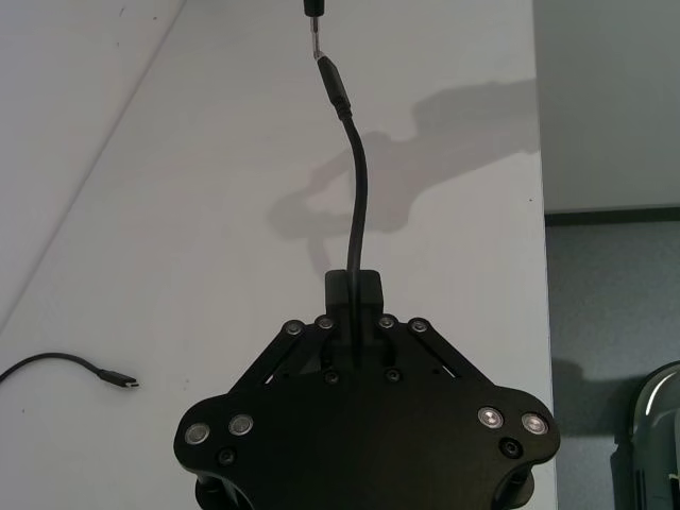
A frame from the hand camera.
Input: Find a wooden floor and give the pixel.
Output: No wooden floor visible.
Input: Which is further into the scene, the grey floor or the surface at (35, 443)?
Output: grey floor
